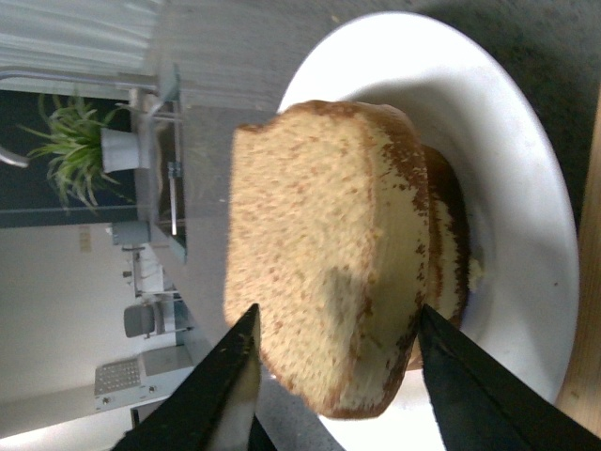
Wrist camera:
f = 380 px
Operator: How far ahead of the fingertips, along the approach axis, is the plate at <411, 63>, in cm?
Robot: That'd be 6.7 centimetres.
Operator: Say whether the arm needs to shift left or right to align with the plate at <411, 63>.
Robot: The plate at <411, 63>? right.
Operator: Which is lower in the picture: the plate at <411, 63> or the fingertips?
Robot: The fingertips are lower in the picture.
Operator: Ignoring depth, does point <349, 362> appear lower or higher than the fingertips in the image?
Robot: In the image, point <349, 362> appears lower than the fingertips.
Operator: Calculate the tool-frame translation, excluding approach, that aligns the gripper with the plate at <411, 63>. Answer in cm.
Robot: The gripper should go 3.1 centimetres to the right and 5.5 centimetres up.
